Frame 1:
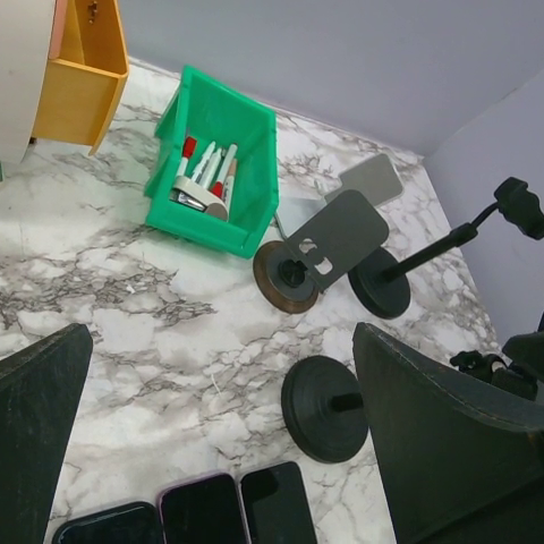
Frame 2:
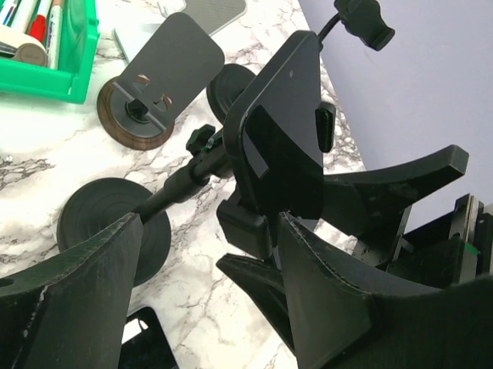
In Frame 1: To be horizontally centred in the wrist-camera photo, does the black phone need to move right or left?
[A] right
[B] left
A
